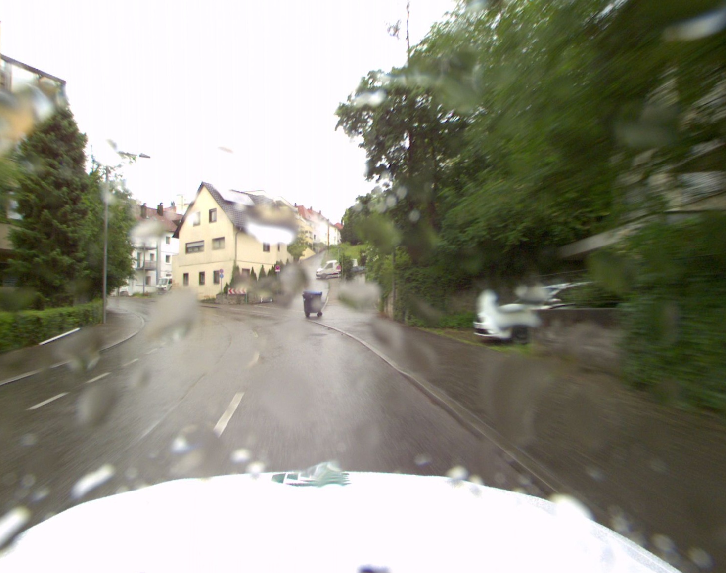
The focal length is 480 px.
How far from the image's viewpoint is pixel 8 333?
11050mm

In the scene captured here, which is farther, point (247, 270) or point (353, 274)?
point (353, 274)

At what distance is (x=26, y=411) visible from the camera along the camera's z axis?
6001mm

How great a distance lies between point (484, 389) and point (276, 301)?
36070 mm

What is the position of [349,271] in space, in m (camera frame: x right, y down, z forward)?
(-2.16, -1.81, 61.64)

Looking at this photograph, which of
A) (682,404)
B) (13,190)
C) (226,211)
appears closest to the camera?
(682,404)

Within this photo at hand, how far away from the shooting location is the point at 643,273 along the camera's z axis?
651cm

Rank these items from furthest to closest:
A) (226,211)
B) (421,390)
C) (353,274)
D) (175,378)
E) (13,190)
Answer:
(353,274)
(226,211)
(13,190)
(175,378)
(421,390)

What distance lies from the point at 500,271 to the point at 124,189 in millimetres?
23469

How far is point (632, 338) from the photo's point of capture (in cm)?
708

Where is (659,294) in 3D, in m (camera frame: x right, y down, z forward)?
(3.75, 0.11, 6.75)

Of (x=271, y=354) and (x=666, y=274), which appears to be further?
(x=271, y=354)

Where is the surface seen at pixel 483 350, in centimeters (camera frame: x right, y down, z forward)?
(274, 151, 1183)

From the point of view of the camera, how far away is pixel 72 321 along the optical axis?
15.4 metres

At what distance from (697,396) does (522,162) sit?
341 centimetres

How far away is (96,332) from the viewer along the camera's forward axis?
17.1m

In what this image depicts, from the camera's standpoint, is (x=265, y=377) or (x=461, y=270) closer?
(x=265, y=377)

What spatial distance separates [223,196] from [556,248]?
3521 cm

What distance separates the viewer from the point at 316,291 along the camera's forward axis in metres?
25.9

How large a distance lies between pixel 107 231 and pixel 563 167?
2153 centimetres

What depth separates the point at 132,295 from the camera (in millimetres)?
52808

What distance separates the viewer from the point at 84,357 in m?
11.2

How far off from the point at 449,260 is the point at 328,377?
40.1ft
